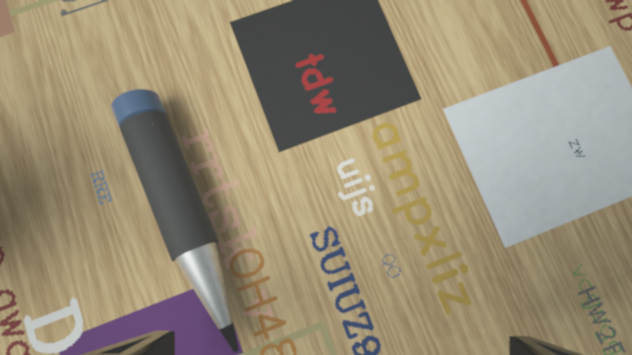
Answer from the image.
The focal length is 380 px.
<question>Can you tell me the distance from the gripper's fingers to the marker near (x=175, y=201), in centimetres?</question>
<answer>7.1 centimetres</answer>
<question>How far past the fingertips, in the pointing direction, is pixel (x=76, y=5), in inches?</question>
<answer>1.4 inches</answer>
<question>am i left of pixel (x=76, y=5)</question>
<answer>no</answer>
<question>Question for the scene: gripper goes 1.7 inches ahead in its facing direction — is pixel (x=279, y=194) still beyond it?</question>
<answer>no</answer>
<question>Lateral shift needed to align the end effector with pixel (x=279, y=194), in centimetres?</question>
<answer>left 2.3 centimetres</answer>
